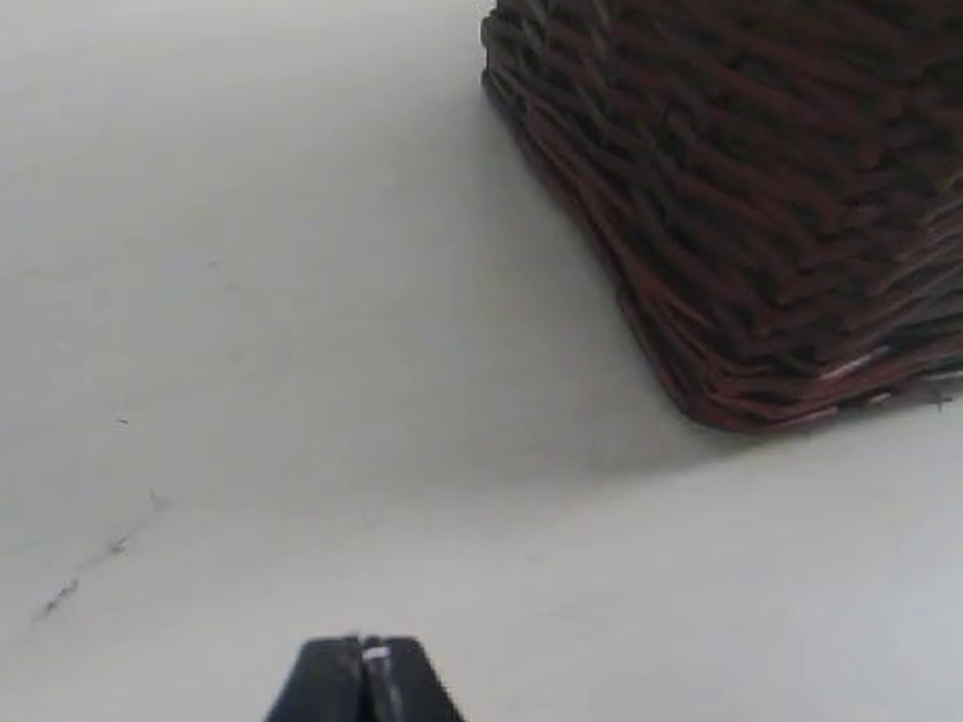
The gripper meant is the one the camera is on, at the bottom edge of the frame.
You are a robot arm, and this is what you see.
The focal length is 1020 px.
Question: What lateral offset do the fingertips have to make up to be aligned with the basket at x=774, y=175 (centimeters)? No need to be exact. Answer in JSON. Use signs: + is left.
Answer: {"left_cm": -12}

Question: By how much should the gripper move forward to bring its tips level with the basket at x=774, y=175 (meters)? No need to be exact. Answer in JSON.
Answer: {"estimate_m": 0.21}

